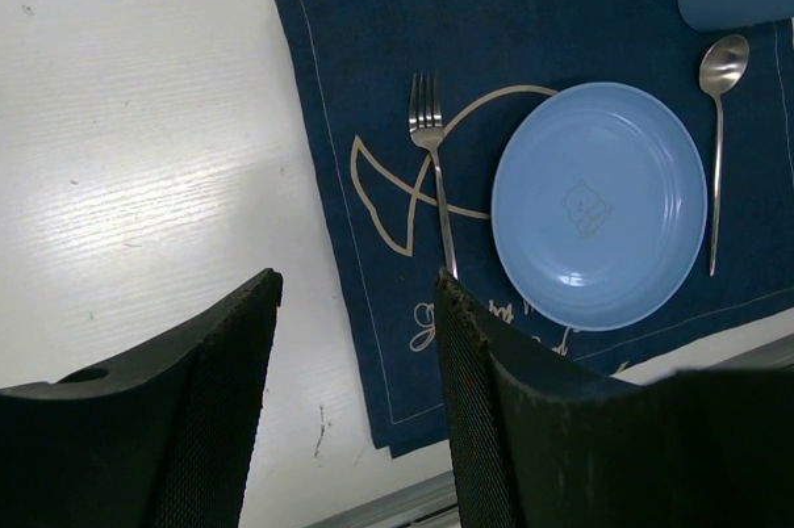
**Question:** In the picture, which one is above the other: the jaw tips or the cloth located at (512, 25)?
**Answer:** The cloth located at (512, 25)

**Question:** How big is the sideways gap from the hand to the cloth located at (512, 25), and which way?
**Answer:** Right 11.4 centimeters

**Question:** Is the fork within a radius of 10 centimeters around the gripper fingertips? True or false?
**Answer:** False

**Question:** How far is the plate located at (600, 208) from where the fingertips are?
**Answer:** 34.9 centimeters

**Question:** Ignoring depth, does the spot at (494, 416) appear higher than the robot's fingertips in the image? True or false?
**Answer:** False

